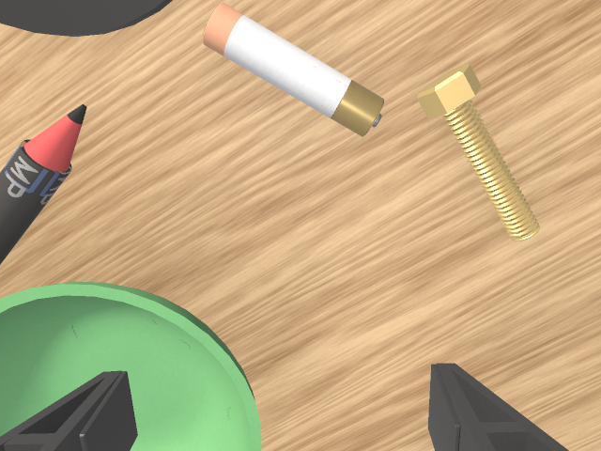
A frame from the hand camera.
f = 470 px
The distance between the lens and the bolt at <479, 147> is 111 mm.
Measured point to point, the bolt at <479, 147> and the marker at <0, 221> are 120 mm apart.
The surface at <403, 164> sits 123 mm from the camera.
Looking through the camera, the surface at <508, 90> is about 116 mm away.
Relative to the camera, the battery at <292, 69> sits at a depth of 108 mm.
